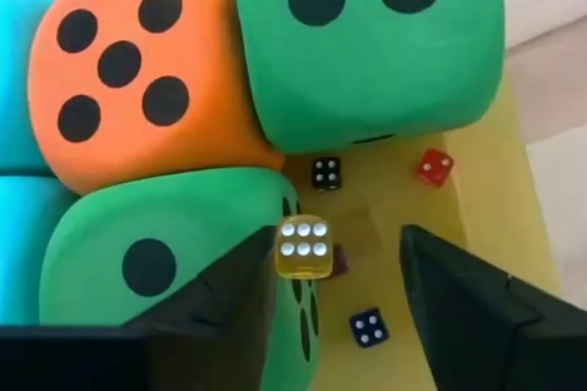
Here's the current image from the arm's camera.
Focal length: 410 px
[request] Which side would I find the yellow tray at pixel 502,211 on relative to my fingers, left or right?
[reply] Right
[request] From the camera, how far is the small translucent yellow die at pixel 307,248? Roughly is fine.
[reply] Roughly 95 mm
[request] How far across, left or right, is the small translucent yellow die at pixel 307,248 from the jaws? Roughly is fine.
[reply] Left by 10 mm
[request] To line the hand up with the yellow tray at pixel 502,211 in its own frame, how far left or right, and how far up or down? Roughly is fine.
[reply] Right by 80 mm and down by 26 mm
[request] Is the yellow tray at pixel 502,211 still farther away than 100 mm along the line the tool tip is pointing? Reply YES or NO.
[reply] NO
